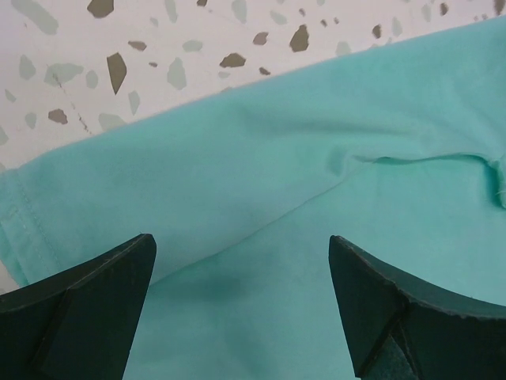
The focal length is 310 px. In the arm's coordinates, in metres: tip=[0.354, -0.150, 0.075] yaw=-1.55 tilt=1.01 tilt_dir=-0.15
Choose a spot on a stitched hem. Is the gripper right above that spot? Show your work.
Stitched hem: at (24, 229)
Spot straight below the gripper: (221, 241)
Gap right in the image: about -0.114 m
Gap up in the image: about 0.006 m
Image right, in the arm's axes = (cos(yaw), sin(yaw)) = (cos(-1.55), sin(-1.55)) = (0.021, -1.000)
Image up, in the arm's axes = (-sin(yaw), cos(yaw)) = (1.000, 0.021)
Move = gap right * image right + gap up * image up = -0.114 * (0.021, -1.000) + 0.006 * (1.000, 0.021) = (0.004, 0.114) m
Target = tip + move = (0.354, -0.150) + (0.004, 0.114) = (0.358, -0.036) m
Distance to move = sqrt(0.004^2 + 0.114^2) = 0.114 m
Lined up (within 0.02 m)? 0.114 >= 0.02, so no
